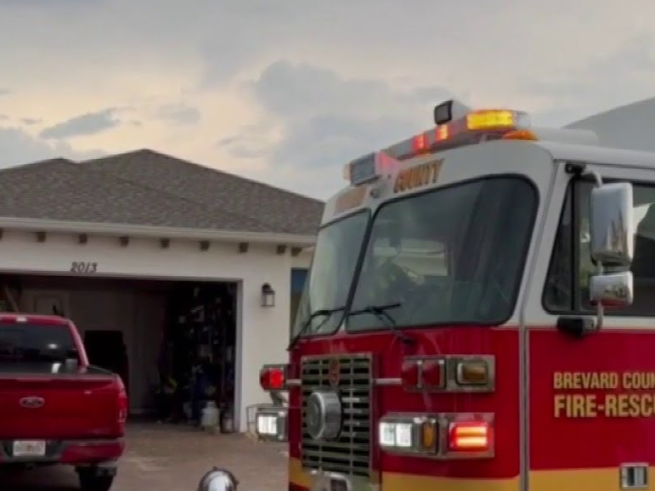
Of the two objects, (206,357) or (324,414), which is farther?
(206,357)

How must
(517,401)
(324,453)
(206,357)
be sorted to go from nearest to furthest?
(517,401)
(324,453)
(206,357)

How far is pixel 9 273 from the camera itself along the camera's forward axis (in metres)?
18.9

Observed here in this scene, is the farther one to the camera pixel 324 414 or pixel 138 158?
pixel 138 158

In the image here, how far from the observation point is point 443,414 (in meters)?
5.35

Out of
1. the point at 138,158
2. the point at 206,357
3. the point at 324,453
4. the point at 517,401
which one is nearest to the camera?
the point at 517,401

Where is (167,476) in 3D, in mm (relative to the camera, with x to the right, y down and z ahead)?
(-1878, 2722, 14578)

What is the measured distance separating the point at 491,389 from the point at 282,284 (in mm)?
15374

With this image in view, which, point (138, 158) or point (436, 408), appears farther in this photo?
point (138, 158)

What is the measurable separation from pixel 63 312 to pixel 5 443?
1205cm

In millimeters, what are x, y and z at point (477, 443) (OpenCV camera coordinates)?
(635, 837, 5243)

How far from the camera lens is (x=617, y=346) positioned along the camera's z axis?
5570mm

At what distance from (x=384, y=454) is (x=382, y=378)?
0.35 m

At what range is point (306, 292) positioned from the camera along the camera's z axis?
717 centimetres

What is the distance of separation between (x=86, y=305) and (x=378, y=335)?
18708mm

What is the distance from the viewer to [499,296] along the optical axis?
5.41 m

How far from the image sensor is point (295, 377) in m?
6.89

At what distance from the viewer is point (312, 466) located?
21.2 feet

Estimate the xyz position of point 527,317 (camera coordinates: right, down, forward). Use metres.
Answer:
(0.86, 0.31, 5.35)

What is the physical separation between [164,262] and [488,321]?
1481cm

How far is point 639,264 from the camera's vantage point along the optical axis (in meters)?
5.73

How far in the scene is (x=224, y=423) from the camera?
20433 mm

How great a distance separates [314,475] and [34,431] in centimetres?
614
